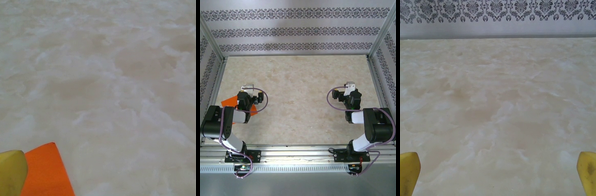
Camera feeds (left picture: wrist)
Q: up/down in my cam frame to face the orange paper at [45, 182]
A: down
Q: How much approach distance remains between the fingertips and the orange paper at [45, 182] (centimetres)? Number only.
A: 3.3
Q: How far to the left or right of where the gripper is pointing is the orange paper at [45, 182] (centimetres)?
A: left 5.9
